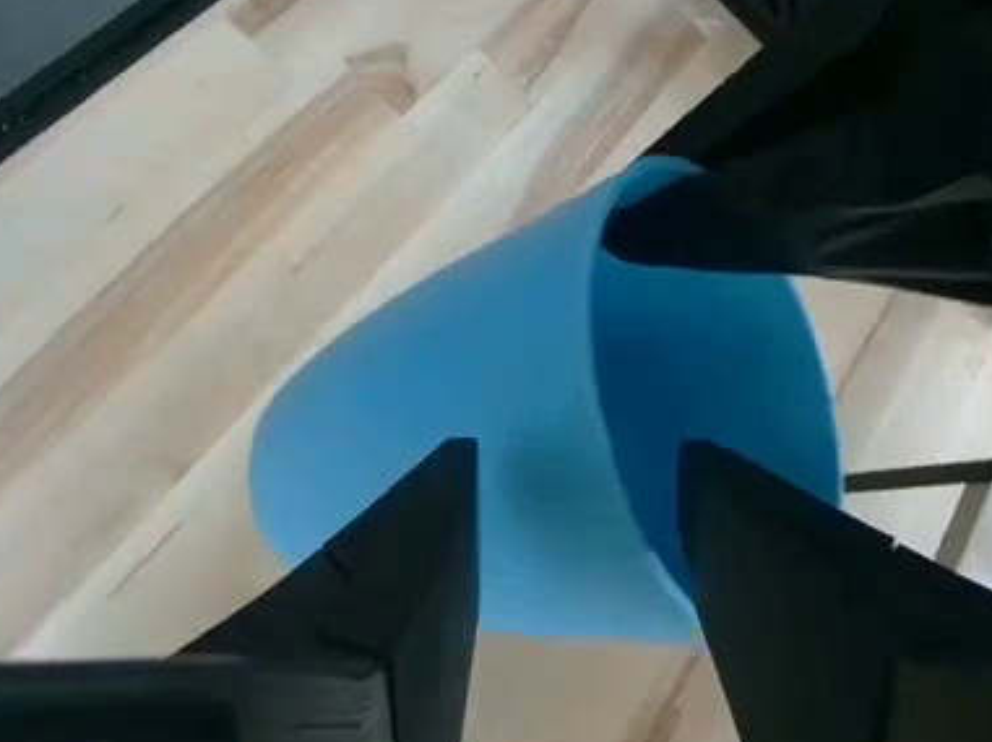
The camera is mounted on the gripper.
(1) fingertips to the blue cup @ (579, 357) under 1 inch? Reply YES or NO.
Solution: YES
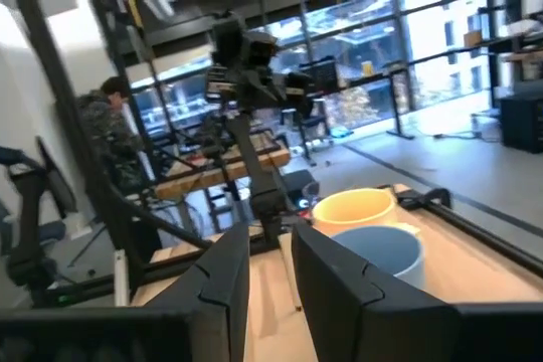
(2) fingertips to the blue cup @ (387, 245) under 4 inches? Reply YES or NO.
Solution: NO
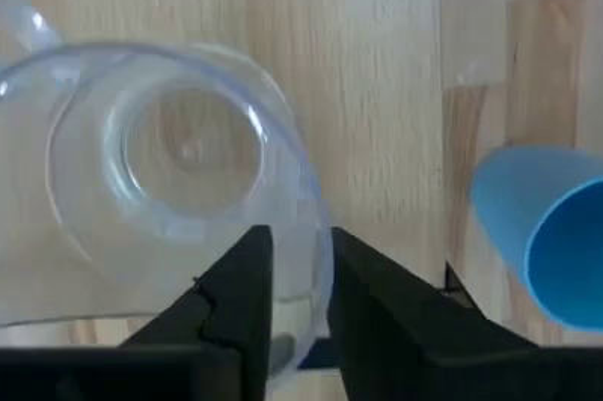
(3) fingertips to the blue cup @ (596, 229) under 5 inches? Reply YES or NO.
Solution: NO
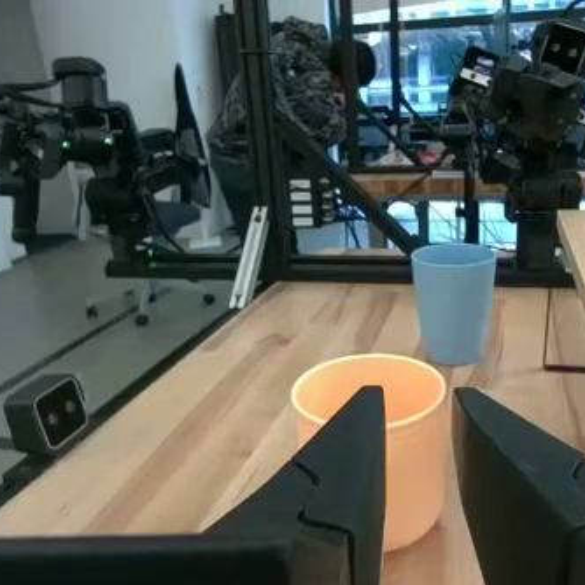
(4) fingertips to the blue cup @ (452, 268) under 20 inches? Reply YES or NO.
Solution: YES
